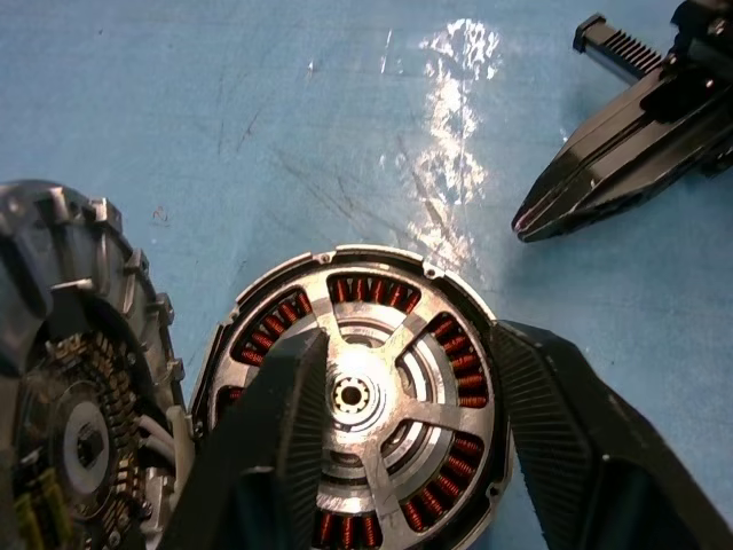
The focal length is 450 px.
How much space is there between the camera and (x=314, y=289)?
0.13 m

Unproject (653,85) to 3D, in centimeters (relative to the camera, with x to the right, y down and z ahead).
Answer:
(9.2, -6.6, 14.5)

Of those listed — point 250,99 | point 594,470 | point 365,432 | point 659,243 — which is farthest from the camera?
point 250,99

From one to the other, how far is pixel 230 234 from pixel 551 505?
0.15 meters

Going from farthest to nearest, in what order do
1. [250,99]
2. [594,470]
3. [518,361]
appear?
[250,99] → [518,361] → [594,470]

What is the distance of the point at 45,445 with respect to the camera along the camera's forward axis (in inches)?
2.88

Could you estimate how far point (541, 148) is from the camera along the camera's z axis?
191 mm

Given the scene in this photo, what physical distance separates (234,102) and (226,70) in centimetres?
2.3

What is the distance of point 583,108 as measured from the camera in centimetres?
19.6

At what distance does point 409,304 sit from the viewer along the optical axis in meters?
0.13

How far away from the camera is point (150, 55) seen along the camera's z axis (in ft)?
0.76

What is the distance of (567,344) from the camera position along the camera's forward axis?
8.5 centimetres

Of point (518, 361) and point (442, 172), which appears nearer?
point (518, 361)

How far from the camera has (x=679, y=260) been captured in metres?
0.17

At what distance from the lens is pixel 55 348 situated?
0.08 m

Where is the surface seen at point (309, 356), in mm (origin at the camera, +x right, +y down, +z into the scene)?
(-12, 15, 92)

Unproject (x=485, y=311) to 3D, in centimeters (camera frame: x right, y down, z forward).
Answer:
(3.1, 0.7, 12.0)

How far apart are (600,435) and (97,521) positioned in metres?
0.09

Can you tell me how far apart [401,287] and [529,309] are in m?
0.06

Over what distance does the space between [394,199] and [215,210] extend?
3.00 inches

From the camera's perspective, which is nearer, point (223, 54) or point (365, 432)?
point (365, 432)

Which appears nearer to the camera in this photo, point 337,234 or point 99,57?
point 337,234

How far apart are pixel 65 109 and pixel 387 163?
0.17 m
